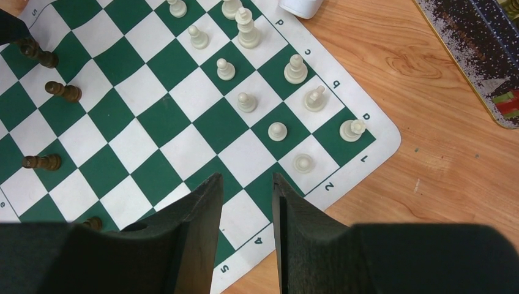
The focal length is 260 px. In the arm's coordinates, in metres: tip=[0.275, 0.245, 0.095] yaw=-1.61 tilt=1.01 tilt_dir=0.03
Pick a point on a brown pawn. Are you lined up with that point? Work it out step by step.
Brown pawn: pixel (69, 92)
Going straight down, the gripper lands at: (260, 181)
Gap right in the image ~ -0.173 m
Gap up in the image ~ 0.079 m
Image right, in the arm's axes = (cos(yaw), sin(yaw)) = (cos(-1.61), sin(-1.61)) = (-0.039, -0.999)
Image up, in the arm's axes = (-sin(yaw), cos(yaw)) = (0.999, -0.039)
Move = gap right * image right + gap up * image up = -0.173 * (-0.039, -0.999) + 0.079 * (0.999, -0.039) = (0.086, 0.170) m
New position = tip + move = (0.275, 0.245) + (0.086, 0.170) = (0.361, 0.415) m
Length of the move = sqrt(0.086**2 + 0.170**2) = 0.191 m
Lined up (within 0.02 m)? 0.191 >= 0.02, so no
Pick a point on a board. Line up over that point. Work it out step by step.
Board: pixel (155, 130)
Going straight down, the gripper lands at: (260, 181)
Gap right in the image ~ -0.095 m
Gap up in the image ~ 0.045 m
Image right, in the arm's axes = (cos(yaw), sin(yaw)) = (cos(-1.61), sin(-1.61)) = (-0.039, -0.999)
Image up, in the arm's axes = (-sin(yaw), cos(yaw)) = (0.999, -0.039)
Move = gap right * image right + gap up * image up = -0.095 * (-0.039, -0.999) + 0.045 * (0.999, -0.039) = (0.049, 0.093) m
New position = tip + move = (0.275, 0.245) + (0.049, 0.093) = (0.324, 0.338) m
Length of the move = sqrt(0.049**2 + 0.093**2) = 0.105 m
Lined up before the move (within 0.02 m)? 0.105 >= 0.02, so no
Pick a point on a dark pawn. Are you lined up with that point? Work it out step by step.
Dark pawn: pixel (46, 57)
Going straight down, the gripper lands at: (260, 181)
Gap right in the image ~ -0.201 m
Gap up in the image ~ 0.113 m
Image right, in the arm's axes = (cos(yaw), sin(yaw)) = (cos(-1.61), sin(-1.61)) = (-0.039, -0.999)
Image up, in the arm's axes = (-sin(yaw), cos(yaw)) = (0.999, -0.039)
Move = gap right * image right + gap up * image up = -0.201 * (-0.039, -0.999) + 0.113 * (0.999, -0.039) = (0.121, 0.196) m
New position = tip + move = (0.275, 0.245) + (0.121, 0.196) = (0.396, 0.441) m
Length of the move = sqrt(0.121**2 + 0.196**2) = 0.230 m
Lined up (within 0.02 m)? 0.230 >= 0.02, so no
